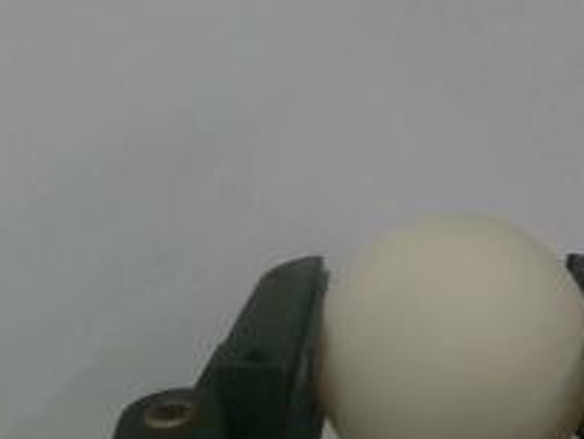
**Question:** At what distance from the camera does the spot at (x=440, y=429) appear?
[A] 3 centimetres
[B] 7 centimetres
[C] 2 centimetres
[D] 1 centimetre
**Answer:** B

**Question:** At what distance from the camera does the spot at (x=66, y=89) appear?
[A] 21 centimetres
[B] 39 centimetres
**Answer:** A

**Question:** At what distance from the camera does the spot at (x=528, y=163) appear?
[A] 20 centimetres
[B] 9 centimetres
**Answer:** A

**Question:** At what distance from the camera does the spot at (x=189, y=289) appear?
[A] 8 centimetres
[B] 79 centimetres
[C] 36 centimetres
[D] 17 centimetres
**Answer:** D

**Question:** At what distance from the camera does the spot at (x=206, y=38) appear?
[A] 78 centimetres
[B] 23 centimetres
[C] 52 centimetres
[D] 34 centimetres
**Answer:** B

